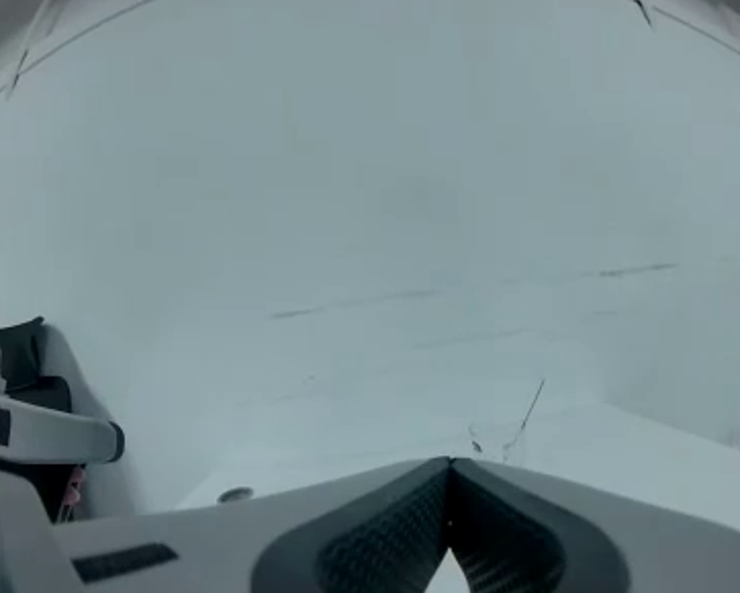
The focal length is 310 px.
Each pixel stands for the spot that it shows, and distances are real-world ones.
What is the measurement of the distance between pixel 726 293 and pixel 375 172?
3.607ft

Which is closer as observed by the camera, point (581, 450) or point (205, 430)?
point (581, 450)

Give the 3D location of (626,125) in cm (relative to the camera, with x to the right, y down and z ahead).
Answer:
(68.9, -51.3, 61.7)

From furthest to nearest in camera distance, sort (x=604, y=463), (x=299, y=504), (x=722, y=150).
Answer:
1. (x=722, y=150)
2. (x=604, y=463)
3. (x=299, y=504)

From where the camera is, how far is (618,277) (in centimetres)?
58.8

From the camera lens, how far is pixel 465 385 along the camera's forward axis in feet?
1.976

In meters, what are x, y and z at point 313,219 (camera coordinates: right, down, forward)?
(-0.120, -0.159, 0.658)

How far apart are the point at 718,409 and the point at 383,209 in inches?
45.26

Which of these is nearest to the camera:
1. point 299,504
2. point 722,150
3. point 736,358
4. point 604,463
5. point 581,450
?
point 299,504

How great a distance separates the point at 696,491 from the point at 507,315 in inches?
18.38

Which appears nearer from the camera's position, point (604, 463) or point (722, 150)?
point (604, 463)

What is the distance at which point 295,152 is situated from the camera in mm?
674

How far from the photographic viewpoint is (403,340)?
0.621m

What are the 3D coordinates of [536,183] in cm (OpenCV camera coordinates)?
(37.4, -27.4, 62.5)

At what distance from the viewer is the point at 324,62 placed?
0.692 metres

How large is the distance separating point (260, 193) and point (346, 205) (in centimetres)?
19.2

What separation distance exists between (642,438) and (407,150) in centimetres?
74.9

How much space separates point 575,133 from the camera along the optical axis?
62.7 centimetres

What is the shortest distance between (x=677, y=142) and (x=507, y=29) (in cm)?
63.5

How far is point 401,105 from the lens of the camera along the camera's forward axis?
2.183 ft

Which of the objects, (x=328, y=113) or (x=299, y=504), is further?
(x=328, y=113)

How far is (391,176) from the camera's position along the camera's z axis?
0.652 meters

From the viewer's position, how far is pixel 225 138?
69.2 centimetres
